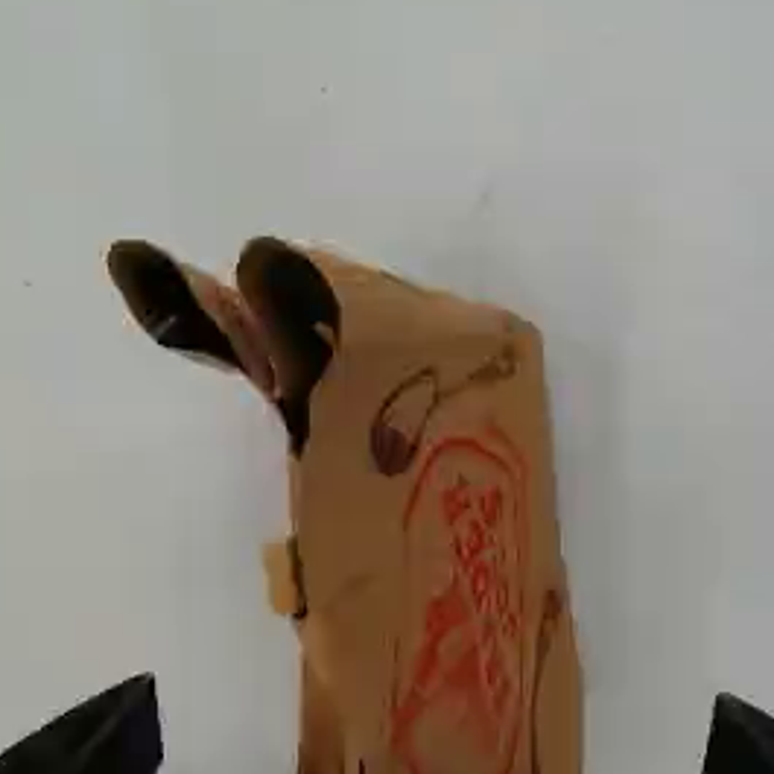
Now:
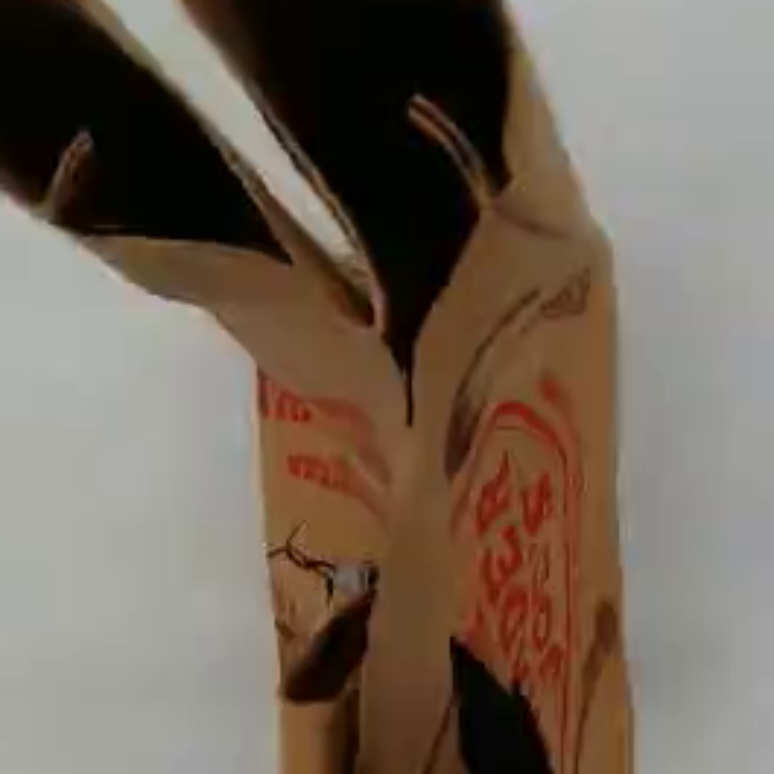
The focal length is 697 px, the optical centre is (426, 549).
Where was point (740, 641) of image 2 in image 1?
[664, 620]
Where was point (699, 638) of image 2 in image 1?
[632, 617]
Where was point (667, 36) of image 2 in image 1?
[582, 185]
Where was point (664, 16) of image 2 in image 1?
[579, 172]
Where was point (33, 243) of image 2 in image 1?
[136, 326]
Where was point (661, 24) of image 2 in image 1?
[577, 178]
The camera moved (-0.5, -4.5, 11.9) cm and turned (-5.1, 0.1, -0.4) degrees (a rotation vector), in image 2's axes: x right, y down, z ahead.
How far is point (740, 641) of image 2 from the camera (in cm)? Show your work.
Match in image 1: (664, 620)
Lens distortion: small
With the camera's turn undone = (664, 620) rotated by (5.1, -0.1, 0.4) degrees = (661, 559)
Disparity in y = 559 - 641 = -82 px
Pixels from centre = 559 - 549 = 10 px
Depth = (focal length * move down - pixels from centre * move ahead) / disparity = (697 * (-4.5) - 10 * 11.9) / (-82) = (-3136.5 - 119) / (-82) = -3255.5 / (-82) = 39.7 cm
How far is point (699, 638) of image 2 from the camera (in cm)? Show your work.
Match in image 1: (632, 617)
Lens distortion: small
With the camera's turn undone = (632, 617) rotated by (5.1, -0.1, 0.4) degrees = (629, 556)
Disparity in y = 556 - 638 = -82 px
Pixels from centre = 556 - 549 = 7 px
Depth = (focal length * move down - pixels from centre * move ahead) / disparity = (697 * (-4.5) - 7 * 11.9) / (-82) = (-3136.5 - 83.3) / (-82) = -3219.8 / (-82) = 39.3 cm
